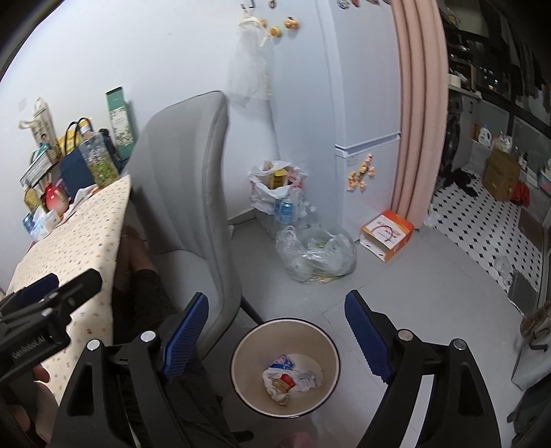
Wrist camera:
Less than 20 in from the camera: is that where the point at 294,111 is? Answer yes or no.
no
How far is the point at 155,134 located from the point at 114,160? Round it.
About 10 in, straight-line.
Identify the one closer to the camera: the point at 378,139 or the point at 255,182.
The point at 378,139 sits closer.
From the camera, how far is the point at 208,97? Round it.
14 in, roughly.
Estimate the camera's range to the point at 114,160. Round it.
That's 23 in.
